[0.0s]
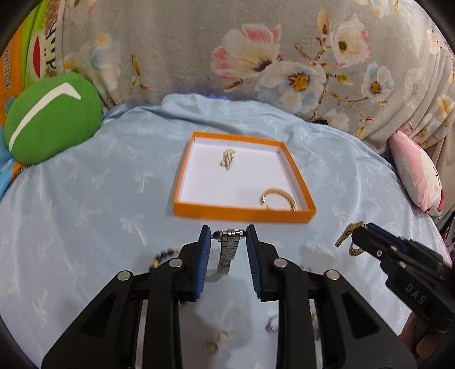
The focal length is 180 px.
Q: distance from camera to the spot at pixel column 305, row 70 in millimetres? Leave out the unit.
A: 386
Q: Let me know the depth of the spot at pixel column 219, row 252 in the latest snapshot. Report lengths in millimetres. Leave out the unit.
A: 204
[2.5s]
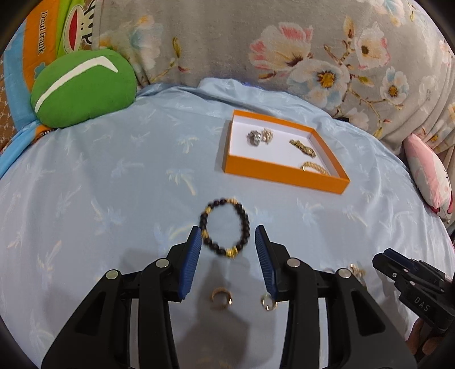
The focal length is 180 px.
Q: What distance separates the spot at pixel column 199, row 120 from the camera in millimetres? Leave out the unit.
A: 366
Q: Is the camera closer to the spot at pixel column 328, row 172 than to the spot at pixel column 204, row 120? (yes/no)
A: Yes
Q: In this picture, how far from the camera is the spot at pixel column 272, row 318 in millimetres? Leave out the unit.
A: 111
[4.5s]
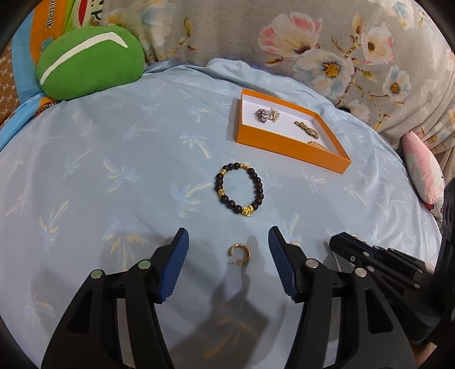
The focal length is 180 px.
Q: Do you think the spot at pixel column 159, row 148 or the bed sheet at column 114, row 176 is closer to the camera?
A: bed sheet at column 114, row 176
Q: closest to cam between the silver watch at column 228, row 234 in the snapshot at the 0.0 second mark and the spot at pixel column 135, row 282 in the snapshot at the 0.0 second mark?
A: spot at pixel column 135, row 282 in the snapshot at the 0.0 second mark
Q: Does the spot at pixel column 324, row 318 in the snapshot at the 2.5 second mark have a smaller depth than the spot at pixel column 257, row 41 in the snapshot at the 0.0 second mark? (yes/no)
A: Yes
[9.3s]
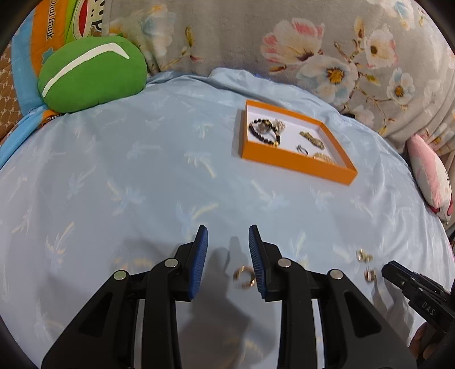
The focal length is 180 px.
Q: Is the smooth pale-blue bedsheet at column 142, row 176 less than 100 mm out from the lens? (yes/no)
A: No
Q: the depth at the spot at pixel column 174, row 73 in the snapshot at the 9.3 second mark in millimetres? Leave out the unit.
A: 467
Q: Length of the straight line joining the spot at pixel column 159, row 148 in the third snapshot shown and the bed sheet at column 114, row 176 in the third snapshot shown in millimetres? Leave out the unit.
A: 68
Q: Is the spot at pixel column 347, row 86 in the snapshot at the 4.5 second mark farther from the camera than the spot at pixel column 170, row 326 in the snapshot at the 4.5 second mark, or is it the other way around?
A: spot at pixel column 347, row 86 in the snapshot at the 4.5 second mark
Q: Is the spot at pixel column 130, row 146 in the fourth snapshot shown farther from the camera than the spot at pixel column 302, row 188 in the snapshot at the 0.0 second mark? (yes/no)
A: No
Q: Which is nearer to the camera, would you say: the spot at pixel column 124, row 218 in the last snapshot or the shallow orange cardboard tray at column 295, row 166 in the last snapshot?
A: spot at pixel column 124, row 218 in the last snapshot
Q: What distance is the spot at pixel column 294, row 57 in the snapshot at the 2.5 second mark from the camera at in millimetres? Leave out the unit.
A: 389
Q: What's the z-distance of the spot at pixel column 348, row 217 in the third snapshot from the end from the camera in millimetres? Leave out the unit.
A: 217
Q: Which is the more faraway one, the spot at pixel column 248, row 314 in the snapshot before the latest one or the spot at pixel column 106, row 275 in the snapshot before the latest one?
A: spot at pixel column 248, row 314 in the snapshot before the latest one
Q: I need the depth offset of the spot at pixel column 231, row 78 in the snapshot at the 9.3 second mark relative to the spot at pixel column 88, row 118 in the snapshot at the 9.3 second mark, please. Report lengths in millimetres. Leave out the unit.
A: 165
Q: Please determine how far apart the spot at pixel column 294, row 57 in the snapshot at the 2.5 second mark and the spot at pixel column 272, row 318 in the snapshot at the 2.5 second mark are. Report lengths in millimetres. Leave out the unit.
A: 585
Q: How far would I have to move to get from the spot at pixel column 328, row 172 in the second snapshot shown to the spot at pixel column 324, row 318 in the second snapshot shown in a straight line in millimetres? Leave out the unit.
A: 265
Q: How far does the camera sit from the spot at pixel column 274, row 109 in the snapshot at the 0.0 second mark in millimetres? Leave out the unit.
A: 462
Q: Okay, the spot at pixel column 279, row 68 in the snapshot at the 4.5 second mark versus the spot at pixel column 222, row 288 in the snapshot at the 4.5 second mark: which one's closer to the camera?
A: spot at pixel column 222, row 288 in the snapshot at the 4.5 second mark
